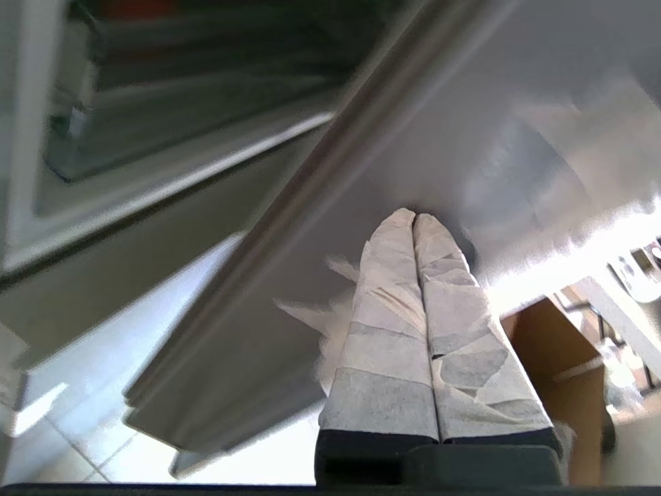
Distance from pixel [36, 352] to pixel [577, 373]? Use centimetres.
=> approx. 157.0 centimetres
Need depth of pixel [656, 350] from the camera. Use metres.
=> approx. 0.725 metres
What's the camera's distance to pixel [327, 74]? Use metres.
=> approx. 0.671 metres
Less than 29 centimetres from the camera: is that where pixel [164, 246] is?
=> no
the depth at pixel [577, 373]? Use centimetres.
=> approx. 146.5 centimetres
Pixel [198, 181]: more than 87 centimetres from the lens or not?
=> no
